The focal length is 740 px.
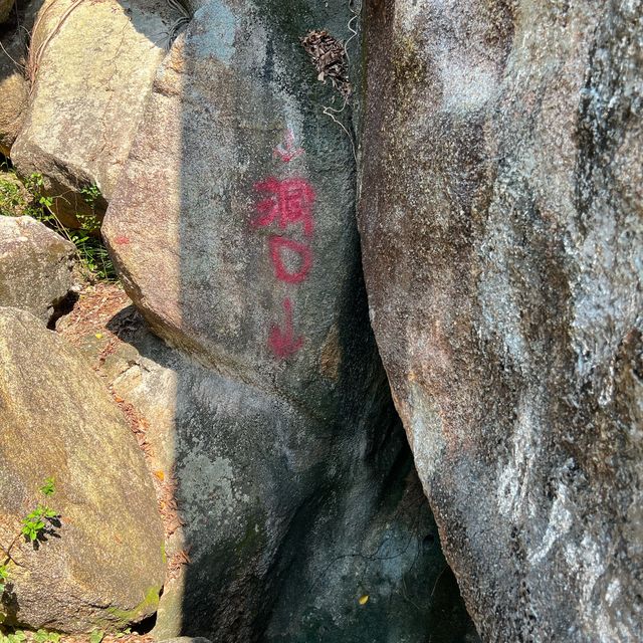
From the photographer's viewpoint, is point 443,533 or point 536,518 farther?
point 443,533

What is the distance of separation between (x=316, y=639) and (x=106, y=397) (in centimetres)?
148

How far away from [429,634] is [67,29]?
4192mm

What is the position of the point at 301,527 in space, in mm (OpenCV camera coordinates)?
(-90, 953, 3400)

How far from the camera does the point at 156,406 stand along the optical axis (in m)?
3.47

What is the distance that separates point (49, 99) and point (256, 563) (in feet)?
10.4

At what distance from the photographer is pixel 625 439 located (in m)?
1.42

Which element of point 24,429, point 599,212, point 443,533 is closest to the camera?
point 599,212

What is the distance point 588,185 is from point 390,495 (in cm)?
233

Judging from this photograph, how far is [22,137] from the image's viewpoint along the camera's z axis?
4621mm

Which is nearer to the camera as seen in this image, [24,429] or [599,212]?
[599,212]

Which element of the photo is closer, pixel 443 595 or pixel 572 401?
pixel 572 401

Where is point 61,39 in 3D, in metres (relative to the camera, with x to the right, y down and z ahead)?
(-1.68, -1.82, 4.75)

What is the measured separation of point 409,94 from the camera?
231cm

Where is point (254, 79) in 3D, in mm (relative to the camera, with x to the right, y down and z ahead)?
(-288, -1043, 3180)

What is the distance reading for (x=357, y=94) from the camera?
313 centimetres

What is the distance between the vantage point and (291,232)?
10.5 feet

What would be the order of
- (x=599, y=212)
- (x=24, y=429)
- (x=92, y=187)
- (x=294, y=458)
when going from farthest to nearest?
(x=92, y=187), (x=294, y=458), (x=24, y=429), (x=599, y=212)

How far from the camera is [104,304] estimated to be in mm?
4344

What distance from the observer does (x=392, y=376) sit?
2494mm

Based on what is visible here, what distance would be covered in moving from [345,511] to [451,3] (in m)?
2.29

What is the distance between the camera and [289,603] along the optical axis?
11.2ft

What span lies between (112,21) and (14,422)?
3044 millimetres
